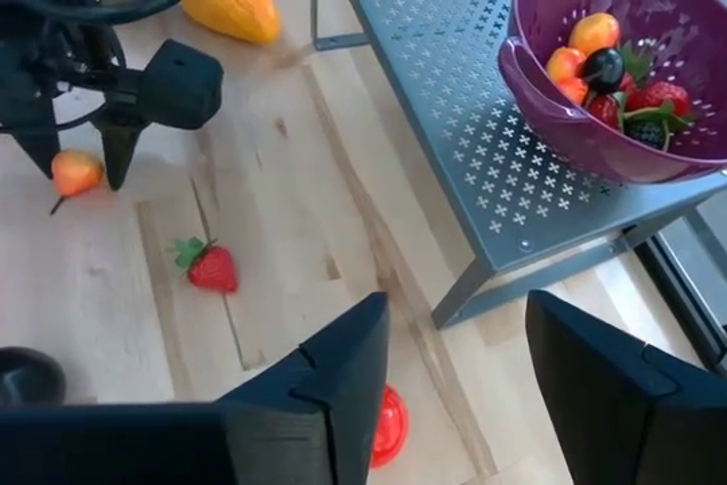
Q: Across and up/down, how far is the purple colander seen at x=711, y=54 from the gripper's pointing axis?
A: right 16.1 cm, then up 6.8 cm
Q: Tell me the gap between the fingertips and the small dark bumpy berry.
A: 19.8 cm
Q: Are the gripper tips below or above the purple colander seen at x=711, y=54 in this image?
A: below
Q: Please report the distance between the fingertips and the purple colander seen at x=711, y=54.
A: 25.6 cm
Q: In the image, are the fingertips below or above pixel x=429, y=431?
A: above
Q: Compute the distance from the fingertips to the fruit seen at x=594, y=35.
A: 22.3 cm
